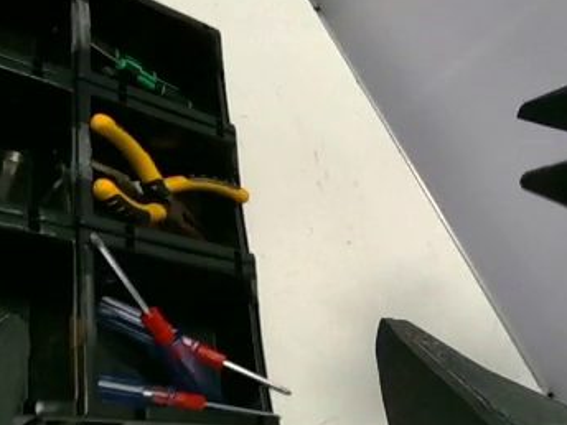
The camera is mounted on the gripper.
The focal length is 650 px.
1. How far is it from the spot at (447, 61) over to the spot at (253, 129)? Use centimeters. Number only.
33
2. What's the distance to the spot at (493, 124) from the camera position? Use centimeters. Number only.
86
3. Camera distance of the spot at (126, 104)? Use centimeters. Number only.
47
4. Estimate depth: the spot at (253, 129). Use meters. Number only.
0.69
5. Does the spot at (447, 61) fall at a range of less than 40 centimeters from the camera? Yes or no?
no
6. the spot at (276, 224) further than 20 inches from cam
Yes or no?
yes
